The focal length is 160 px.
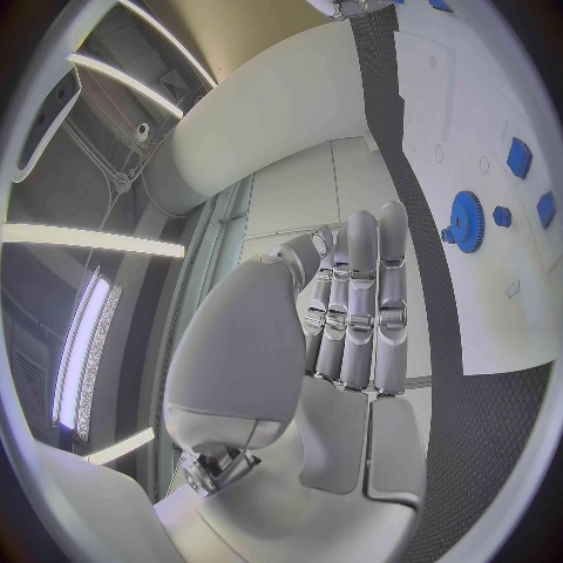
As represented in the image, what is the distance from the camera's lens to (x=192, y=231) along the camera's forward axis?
1.627 metres

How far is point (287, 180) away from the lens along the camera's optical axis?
142.0 centimetres

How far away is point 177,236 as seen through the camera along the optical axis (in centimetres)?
165.5

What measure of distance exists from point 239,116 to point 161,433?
2.233 meters

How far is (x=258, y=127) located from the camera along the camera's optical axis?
102.5 centimetres

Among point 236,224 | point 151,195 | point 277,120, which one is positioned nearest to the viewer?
point 277,120

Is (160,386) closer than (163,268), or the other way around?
(160,386)

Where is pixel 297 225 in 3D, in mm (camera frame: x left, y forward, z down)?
(-104, 1217, -363)

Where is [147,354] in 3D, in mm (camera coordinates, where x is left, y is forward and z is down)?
(1338, 1164, 559)

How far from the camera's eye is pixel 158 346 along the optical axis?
1147 mm

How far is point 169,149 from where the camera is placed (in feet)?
3.474

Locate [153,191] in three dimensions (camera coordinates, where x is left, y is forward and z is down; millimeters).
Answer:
(1386, 1250, -778)

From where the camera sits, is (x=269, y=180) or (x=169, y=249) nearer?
(x=169, y=249)

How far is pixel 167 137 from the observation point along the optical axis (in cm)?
105.7

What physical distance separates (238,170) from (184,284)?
1081mm

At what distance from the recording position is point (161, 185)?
124.1cm

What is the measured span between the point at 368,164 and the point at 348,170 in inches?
7.55

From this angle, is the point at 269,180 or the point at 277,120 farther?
the point at 269,180

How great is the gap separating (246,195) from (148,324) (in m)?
1.747

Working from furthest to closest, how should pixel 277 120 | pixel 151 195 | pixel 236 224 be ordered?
1. pixel 236 224
2. pixel 151 195
3. pixel 277 120

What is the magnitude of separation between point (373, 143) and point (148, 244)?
2.024m

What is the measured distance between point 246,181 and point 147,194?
1.372 m

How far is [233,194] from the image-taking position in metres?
2.212
